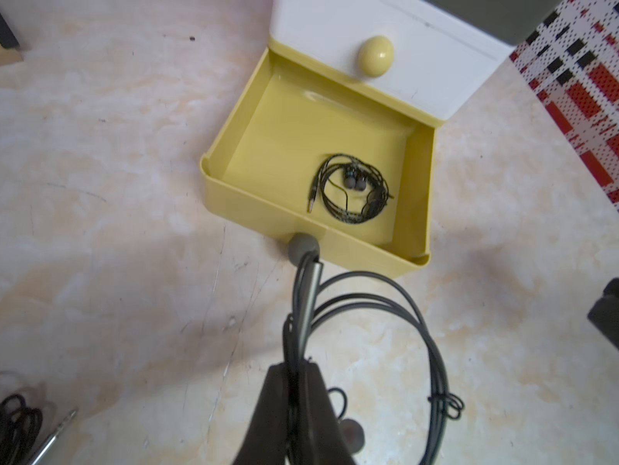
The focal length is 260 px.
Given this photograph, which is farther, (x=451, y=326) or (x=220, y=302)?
(x=451, y=326)

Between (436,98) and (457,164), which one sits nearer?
(436,98)

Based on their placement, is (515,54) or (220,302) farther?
(515,54)

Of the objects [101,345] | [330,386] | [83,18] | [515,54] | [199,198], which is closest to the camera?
[101,345]

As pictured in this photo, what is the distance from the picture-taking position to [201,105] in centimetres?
28.0

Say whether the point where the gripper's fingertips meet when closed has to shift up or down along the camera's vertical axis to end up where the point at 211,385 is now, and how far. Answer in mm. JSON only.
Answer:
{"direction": "down", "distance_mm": 57}

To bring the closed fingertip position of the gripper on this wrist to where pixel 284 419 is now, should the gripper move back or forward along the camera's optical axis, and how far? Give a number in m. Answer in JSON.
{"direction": "back", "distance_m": 0.027}

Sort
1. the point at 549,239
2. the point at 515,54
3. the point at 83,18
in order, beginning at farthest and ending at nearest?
the point at 515,54, the point at 549,239, the point at 83,18

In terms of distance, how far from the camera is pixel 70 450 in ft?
0.505

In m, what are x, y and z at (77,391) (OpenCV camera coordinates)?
(-0.156, 0.100, 0.165)

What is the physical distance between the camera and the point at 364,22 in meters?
0.215

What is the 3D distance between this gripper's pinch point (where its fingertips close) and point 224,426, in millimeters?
132

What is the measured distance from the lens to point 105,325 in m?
0.182

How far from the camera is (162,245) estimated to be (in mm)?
215

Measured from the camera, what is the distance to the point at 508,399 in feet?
0.870

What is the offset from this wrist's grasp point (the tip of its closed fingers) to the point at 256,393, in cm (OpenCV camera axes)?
(-3.4, 6.6, 10.3)

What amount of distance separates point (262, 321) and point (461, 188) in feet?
0.999

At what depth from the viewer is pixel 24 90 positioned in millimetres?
225

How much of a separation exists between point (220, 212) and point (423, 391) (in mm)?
235

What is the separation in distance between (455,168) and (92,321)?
1.410 feet

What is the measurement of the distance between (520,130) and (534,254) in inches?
8.71

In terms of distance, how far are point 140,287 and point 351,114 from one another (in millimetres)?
292

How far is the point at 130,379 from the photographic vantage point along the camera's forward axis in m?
0.176

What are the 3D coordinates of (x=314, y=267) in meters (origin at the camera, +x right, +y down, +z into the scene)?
(0.001, 0.012, 0.094)

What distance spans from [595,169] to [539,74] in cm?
21.2

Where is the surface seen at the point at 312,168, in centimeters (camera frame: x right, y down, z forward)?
(0.2, -6.6, 28.9)

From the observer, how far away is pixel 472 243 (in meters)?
0.328
